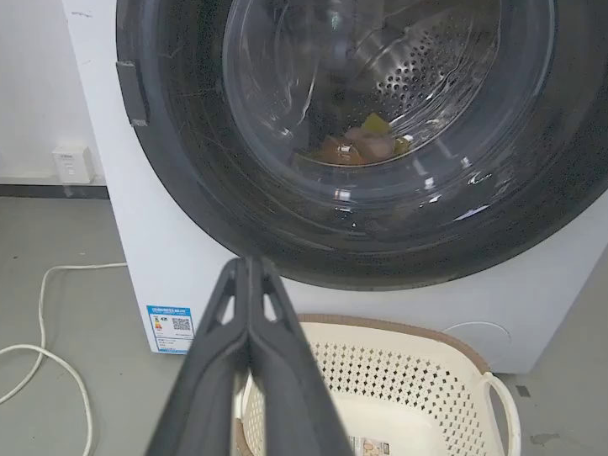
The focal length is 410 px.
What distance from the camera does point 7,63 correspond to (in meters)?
0.938

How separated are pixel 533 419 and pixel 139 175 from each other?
26.46 inches

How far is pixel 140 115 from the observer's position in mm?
400

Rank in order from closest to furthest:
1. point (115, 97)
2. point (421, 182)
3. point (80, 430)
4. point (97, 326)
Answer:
point (115, 97)
point (421, 182)
point (80, 430)
point (97, 326)

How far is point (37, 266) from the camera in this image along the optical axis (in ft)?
2.914

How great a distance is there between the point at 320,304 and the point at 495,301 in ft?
0.770

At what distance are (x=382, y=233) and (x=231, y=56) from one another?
250 millimetres

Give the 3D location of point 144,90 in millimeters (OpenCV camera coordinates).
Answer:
(-157, -135, 393)

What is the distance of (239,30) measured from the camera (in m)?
0.409

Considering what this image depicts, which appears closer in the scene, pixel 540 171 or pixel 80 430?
pixel 540 171

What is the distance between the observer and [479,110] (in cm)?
45.9

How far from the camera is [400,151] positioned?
492 mm

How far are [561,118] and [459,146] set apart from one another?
9.8cm

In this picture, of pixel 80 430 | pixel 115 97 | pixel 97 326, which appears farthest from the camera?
pixel 97 326

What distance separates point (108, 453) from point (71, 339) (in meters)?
0.253

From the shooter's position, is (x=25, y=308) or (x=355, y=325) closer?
(x=355, y=325)

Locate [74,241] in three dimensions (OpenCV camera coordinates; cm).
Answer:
(-57.6, 3.3, 97.4)

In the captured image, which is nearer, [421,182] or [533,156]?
[533,156]

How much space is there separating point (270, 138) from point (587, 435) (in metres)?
0.631

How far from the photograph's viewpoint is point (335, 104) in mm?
467

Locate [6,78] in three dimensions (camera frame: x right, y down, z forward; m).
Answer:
(-0.749, -0.380, 0.958)

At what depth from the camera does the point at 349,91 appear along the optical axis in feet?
1.504

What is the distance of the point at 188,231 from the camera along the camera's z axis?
523mm
